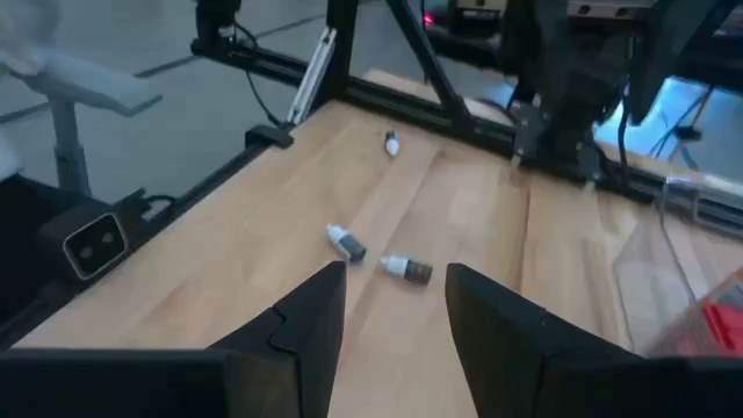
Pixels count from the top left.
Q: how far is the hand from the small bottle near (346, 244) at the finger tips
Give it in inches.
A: 9.8 inches
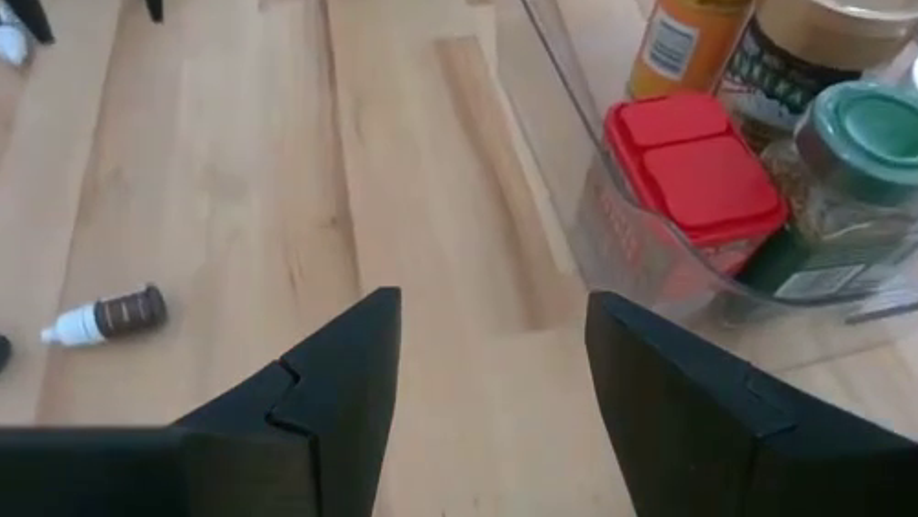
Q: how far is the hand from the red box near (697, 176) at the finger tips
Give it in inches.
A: 5.0 inches
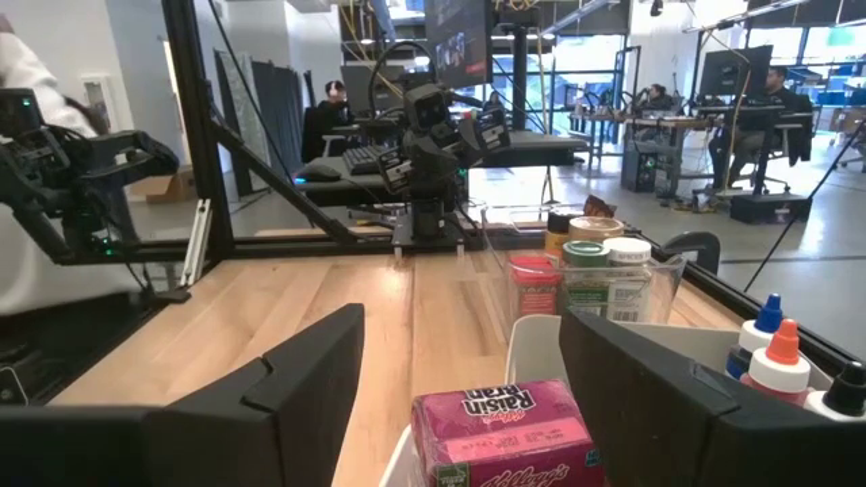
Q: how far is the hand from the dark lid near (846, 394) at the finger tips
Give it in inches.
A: 10.5 inches
